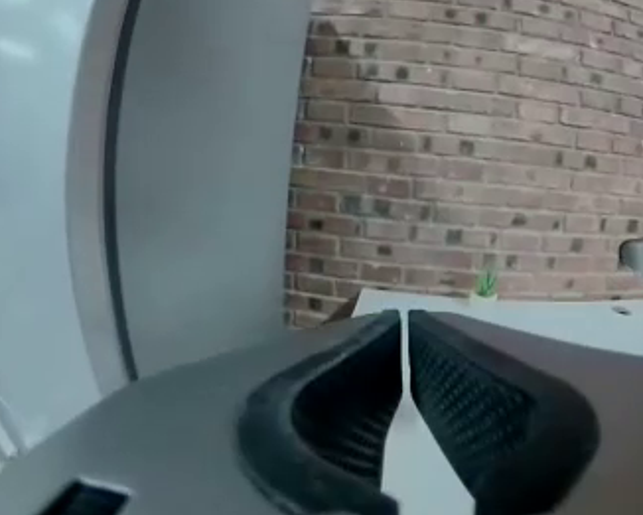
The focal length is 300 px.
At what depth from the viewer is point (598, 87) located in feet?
1.566

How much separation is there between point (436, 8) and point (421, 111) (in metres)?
0.286

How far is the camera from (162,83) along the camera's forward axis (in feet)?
0.886

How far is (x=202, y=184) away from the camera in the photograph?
39.2 cm

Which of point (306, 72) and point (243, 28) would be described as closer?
point (243, 28)

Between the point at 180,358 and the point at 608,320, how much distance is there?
0.908 m

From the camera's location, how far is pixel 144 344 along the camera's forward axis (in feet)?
1.091

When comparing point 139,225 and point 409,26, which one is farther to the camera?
point 409,26

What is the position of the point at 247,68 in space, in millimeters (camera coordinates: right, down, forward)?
(-132, -288, 414)

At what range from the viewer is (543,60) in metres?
0.501

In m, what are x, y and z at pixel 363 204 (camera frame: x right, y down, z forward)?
(0.106, -0.134, 0.755)

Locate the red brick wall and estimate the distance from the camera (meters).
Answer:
[555,64], 0.495 meters

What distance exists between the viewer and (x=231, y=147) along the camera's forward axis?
43.8 centimetres

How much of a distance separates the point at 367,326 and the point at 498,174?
71.7cm

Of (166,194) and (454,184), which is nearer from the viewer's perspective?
(166,194)

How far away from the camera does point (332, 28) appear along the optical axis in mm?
625

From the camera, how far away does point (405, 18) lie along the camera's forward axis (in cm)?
56.6

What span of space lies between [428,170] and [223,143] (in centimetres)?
49.4
